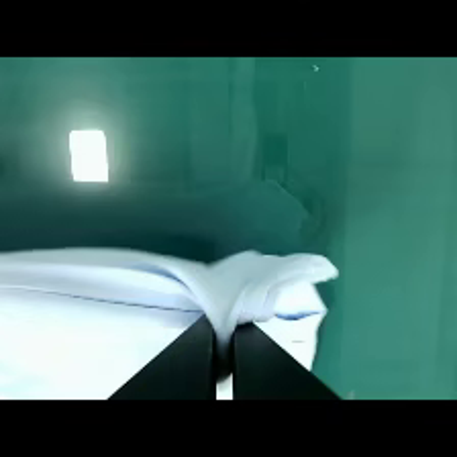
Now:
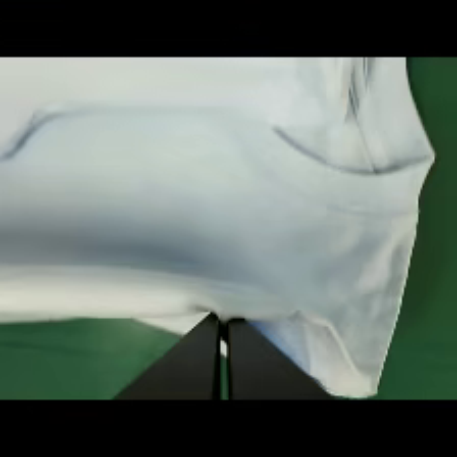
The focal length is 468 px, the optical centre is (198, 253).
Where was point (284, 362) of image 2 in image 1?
on the gripper
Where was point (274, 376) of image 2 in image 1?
on the gripper
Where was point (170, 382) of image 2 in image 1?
on the gripper
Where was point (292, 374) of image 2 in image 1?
on the gripper
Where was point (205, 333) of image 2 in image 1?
on the gripper
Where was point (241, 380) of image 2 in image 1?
on the gripper
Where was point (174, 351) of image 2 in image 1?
on the gripper
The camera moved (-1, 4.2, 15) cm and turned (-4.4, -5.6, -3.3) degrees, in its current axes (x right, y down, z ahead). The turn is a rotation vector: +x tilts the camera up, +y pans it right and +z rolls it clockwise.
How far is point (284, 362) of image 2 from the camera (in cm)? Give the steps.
In image 1: it moves with the camera, so can't triangulate
Estimated depth: about 12.2 cm
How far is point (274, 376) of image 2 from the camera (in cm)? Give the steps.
In image 1: it moves with the camera, so can't triangulate
Estimated depth: about 11.3 cm
